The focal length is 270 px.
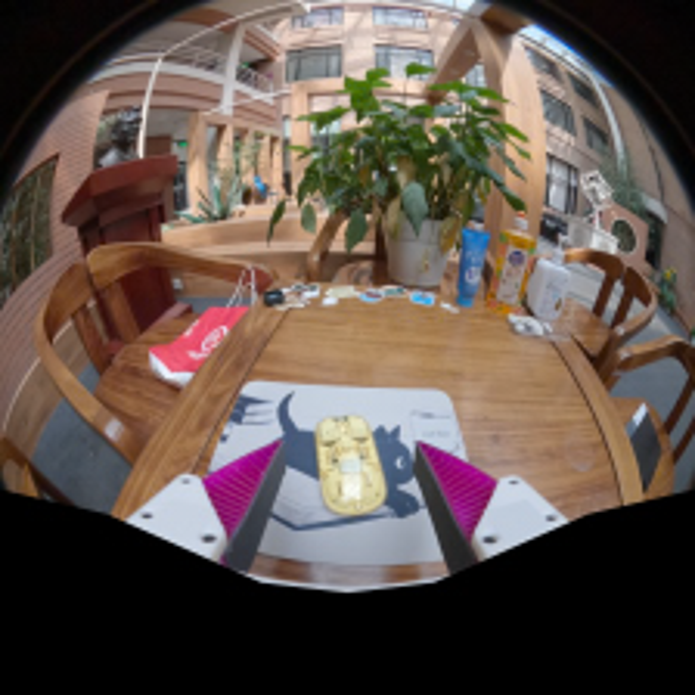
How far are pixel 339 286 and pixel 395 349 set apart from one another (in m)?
0.244

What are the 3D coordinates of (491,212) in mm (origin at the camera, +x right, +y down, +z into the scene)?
(923, -861, 1404)

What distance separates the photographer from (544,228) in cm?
458.7

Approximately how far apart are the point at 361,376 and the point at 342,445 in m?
0.119

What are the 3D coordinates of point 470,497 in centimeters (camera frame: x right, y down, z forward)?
(5.1, 6.3, 9.2)

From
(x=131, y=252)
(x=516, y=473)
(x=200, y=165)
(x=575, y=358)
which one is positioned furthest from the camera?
(x=200, y=165)

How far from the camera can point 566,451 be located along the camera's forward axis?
230mm

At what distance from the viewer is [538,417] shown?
281mm

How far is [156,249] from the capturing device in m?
0.717

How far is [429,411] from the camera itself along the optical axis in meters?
0.301

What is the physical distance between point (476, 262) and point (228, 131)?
664.1 centimetres

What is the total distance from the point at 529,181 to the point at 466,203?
0.848m

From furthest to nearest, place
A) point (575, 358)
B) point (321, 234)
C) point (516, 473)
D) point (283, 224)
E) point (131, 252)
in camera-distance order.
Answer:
point (283, 224)
point (321, 234)
point (131, 252)
point (575, 358)
point (516, 473)

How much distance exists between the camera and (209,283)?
1.759 meters

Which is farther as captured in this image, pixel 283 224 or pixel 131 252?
pixel 283 224

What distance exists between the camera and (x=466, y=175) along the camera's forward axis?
71.7 centimetres

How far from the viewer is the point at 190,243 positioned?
206.0 centimetres

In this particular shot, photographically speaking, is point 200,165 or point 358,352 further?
point 200,165

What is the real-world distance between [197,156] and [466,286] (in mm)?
5743

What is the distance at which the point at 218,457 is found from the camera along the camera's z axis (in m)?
0.241

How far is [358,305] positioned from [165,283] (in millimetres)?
1498

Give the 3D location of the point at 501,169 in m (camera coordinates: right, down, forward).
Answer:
(0.898, -1.042, 1.129)

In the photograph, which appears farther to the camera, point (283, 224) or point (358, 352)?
point (283, 224)
